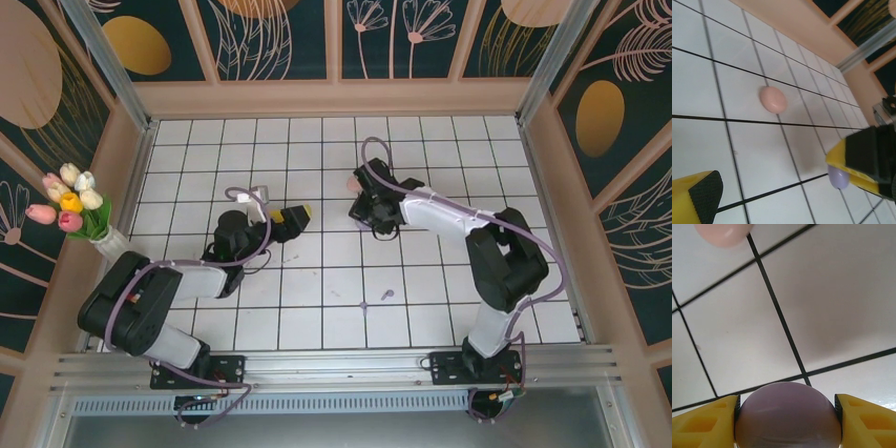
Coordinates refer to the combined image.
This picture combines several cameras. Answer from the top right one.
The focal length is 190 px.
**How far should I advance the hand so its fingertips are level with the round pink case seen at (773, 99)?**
0.209 metres forward.

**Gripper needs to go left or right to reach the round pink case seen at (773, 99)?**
left

